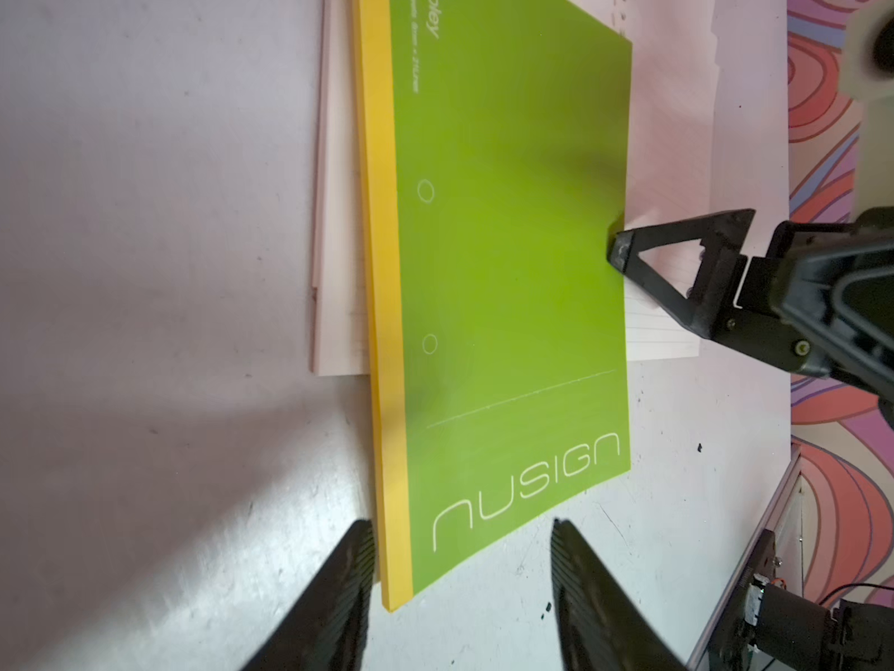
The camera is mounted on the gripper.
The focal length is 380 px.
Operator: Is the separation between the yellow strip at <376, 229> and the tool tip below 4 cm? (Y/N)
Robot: N.
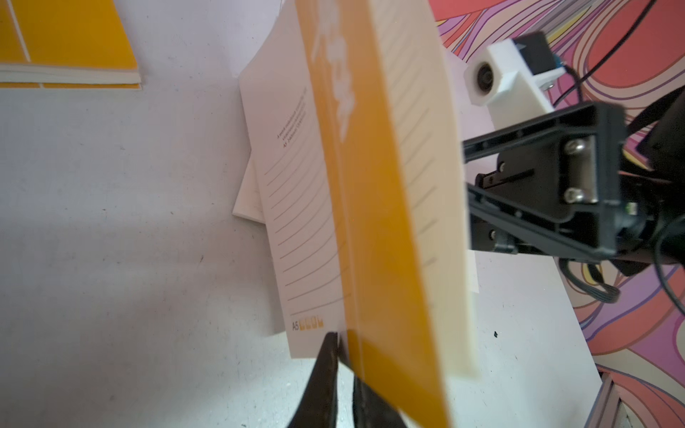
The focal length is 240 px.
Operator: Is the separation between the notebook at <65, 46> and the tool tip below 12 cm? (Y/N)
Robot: N.
